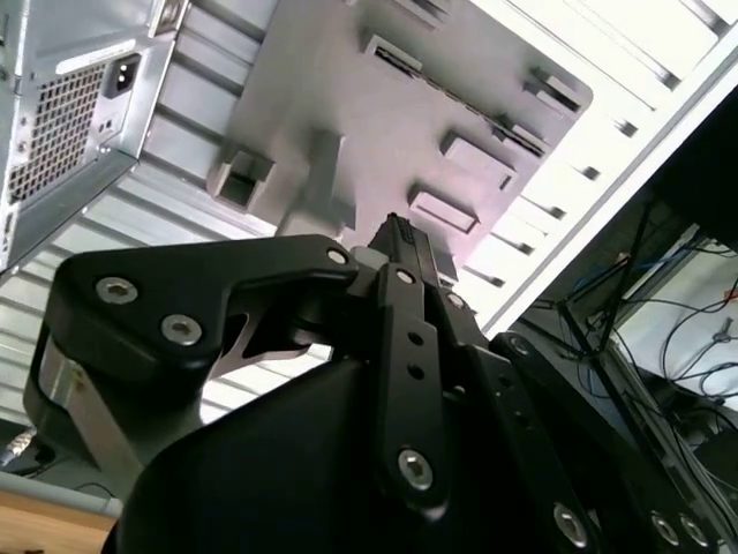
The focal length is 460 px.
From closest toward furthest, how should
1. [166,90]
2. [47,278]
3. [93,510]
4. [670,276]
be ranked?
[166,90]
[47,278]
[93,510]
[670,276]

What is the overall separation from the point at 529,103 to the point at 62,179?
0.998 feet

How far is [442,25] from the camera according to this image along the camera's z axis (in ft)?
0.896

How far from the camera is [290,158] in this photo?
34.1 cm

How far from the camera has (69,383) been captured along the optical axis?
78mm

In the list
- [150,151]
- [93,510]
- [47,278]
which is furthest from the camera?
[93,510]

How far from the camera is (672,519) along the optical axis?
0.083m

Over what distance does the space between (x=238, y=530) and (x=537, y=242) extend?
1.240ft

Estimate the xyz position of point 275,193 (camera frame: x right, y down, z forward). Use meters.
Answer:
(-0.072, -0.062, 0.357)

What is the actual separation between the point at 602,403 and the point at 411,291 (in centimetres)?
179.7

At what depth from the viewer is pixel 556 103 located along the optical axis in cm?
29.8

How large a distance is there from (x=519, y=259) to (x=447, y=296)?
0.289m

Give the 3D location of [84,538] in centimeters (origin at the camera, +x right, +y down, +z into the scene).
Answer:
(-50.9, 47.7, 81.3)

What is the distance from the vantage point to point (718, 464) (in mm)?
1529

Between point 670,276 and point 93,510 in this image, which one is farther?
point 670,276

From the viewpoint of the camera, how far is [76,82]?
0.224 metres

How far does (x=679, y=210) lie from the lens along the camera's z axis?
1059 mm

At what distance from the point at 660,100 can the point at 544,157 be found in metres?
0.089

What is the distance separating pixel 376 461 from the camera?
0.212 ft

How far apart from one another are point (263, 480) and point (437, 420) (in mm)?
30

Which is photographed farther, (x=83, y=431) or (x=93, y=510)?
(x=93, y=510)

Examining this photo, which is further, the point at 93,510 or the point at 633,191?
the point at 93,510

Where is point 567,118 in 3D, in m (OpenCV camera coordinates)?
(0.144, -0.111, 0.326)
